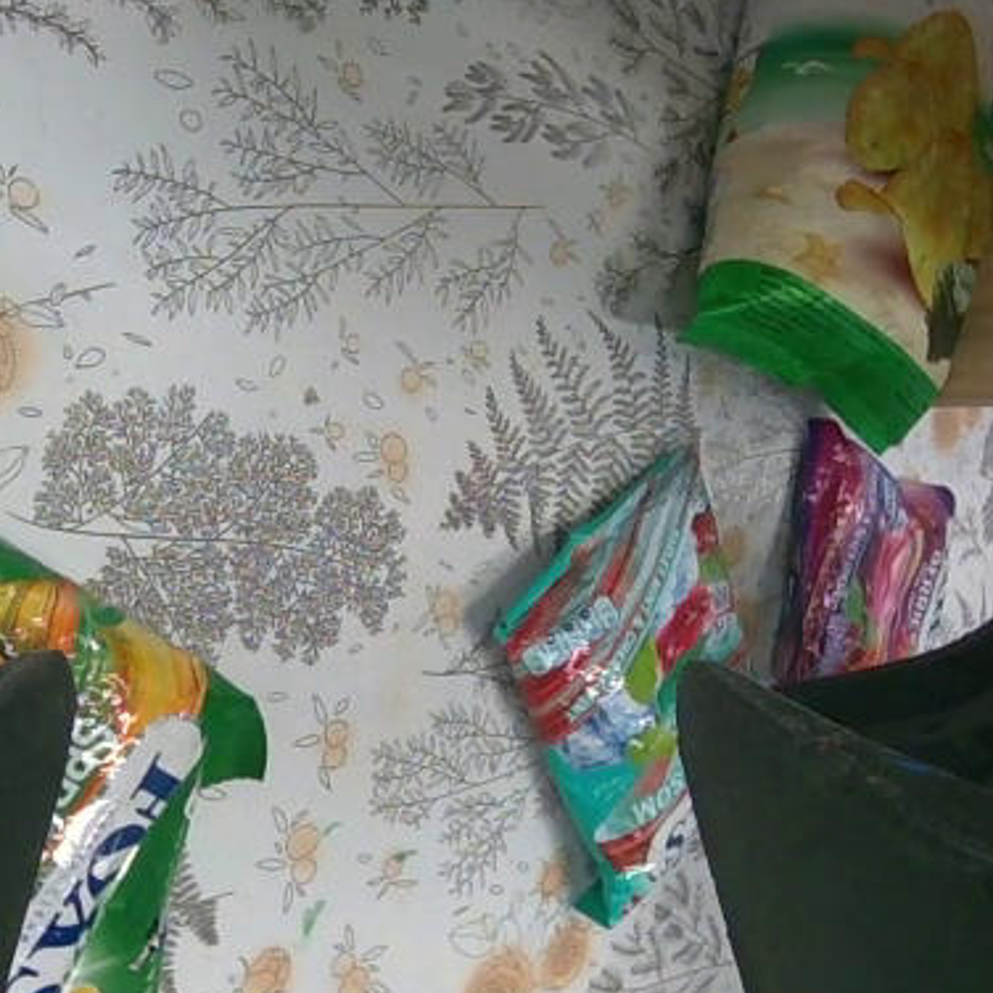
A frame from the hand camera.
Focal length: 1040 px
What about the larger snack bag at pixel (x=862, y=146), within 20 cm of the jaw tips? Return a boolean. False
